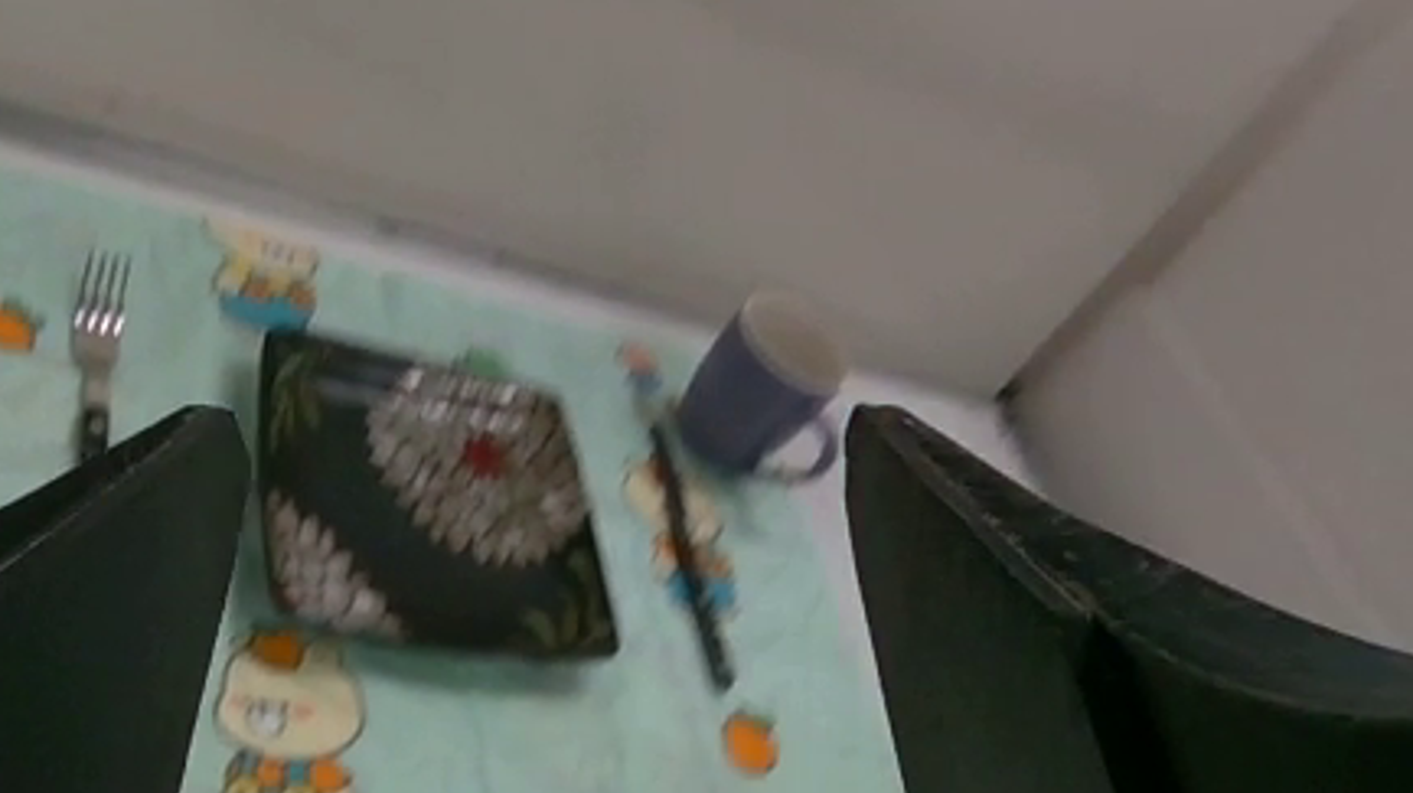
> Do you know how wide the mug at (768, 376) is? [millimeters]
93
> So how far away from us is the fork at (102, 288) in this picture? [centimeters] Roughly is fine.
68
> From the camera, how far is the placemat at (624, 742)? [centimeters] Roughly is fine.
65
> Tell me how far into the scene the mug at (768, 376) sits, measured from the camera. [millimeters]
790
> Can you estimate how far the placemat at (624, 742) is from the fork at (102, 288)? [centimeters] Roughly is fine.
36
